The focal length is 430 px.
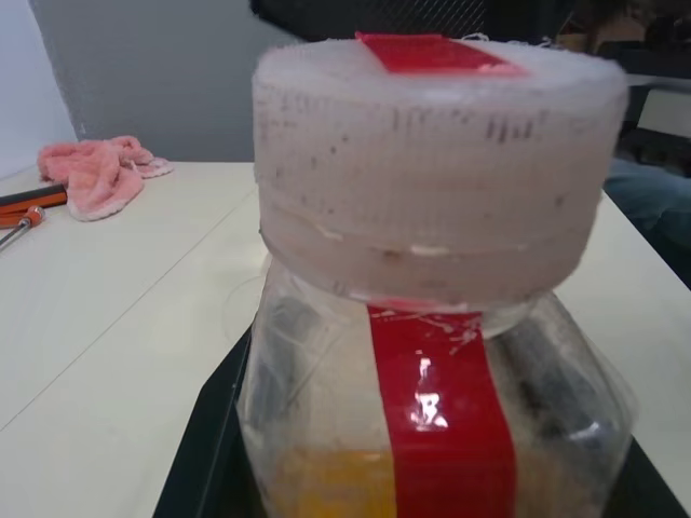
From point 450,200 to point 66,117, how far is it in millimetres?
1062

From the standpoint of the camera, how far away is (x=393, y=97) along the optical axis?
0.209 ft

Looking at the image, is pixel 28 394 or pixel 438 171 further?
pixel 28 394

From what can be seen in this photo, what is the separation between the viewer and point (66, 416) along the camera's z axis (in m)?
0.254

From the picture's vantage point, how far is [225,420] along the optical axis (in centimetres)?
6.4

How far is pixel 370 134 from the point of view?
2.53 inches

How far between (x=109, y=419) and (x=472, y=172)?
26.8 cm

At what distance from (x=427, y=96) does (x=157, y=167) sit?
2.292 ft

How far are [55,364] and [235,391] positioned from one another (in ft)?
0.979

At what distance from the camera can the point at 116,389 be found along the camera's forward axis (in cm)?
27.0

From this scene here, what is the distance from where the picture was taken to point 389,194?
0.067 meters

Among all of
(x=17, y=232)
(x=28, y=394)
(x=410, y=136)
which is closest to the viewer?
(x=410, y=136)

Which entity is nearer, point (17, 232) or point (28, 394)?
point (28, 394)

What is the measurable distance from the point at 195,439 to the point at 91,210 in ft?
1.796

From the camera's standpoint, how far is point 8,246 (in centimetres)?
45.8

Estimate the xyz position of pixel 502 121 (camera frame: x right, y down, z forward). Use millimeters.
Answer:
(24, -22, 67)

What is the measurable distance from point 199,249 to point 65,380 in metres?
0.175

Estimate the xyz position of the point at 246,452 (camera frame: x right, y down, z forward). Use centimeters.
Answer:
(-1.5, 2.8, 6.2)

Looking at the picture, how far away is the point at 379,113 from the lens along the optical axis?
63 millimetres

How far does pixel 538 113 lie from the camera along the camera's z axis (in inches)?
2.83

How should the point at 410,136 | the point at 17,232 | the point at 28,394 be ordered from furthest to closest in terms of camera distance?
the point at 17,232
the point at 28,394
the point at 410,136

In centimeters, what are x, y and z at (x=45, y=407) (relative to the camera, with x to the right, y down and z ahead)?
(-19.1, 9.2, 26.1)
